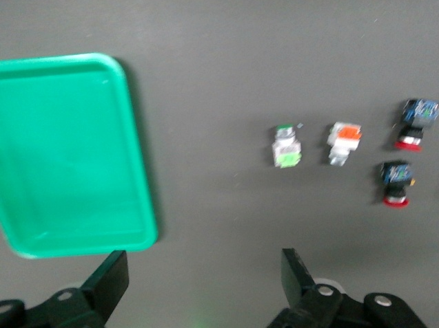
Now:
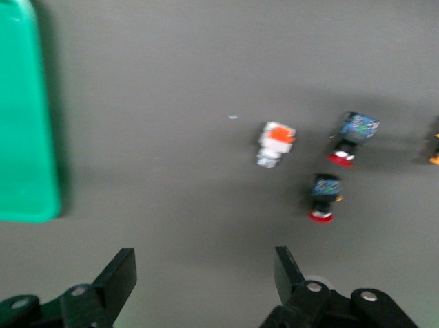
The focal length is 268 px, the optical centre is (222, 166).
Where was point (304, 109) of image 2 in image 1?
[365, 106]
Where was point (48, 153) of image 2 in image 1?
[146, 188]
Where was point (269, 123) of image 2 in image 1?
[335, 124]
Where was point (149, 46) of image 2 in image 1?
[218, 79]
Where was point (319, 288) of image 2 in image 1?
on the gripper
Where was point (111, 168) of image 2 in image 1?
[197, 191]
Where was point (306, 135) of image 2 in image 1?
[370, 129]
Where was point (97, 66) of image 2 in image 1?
[176, 105]
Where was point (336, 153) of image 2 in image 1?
[403, 140]
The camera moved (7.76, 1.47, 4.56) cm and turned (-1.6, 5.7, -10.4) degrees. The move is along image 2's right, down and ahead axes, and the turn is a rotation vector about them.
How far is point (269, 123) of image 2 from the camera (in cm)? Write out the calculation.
In image 1: (335, 124)
Lens distortion: small
Corrected for the turn = (335, 124) rotated by (1.6, -5.7, 10.4) degrees = (311, 136)
Disparity in x = 311 - 269 = 42 px
Pixels from centre = 311 - 222 = 89 px
Depth = (focal length * move right - pixels from centre * move ahead) / disparity = (268 * 7.76 - 89 * 4.56) / 42 = (2079.68 - 405.84) / 42 = 1673.84 / 42 = 39.9 cm
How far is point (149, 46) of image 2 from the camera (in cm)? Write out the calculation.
In image 1: (218, 79)
Lens distortion: small
Corrected for the turn = (218, 79) rotated by (1.6, -5.7, 10.4) degrees = (208, 69)
Disparity in x = 208 - 149 = 59 px
Pixels from centre = 208 - 222 = -14 px
Depth = (focal length * move right - pixels from centre * move ahead) / disparity = (268 * 7.76 - (-14) * 4.56) / 59 = (2079.68 - (-63.84)) / 59 = 2143.52 / 59 = 36.3 cm
